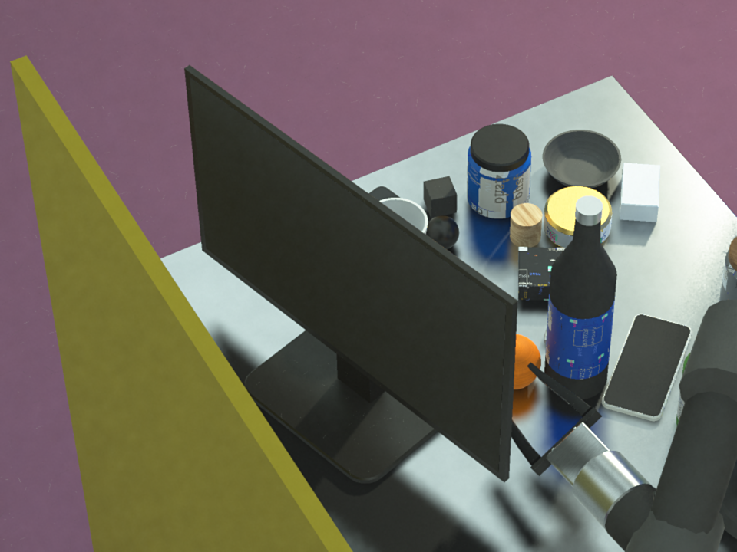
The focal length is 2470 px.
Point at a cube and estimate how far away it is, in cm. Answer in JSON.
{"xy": [440, 196], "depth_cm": 311.7}
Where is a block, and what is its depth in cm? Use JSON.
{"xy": [639, 192], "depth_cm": 312.2}
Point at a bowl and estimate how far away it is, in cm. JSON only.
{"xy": [581, 158], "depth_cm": 320.0}
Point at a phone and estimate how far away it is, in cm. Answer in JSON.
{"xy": [646, 367], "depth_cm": 296.5}
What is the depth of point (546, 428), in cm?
291.7
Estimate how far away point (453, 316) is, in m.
2.646
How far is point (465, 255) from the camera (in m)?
3.098
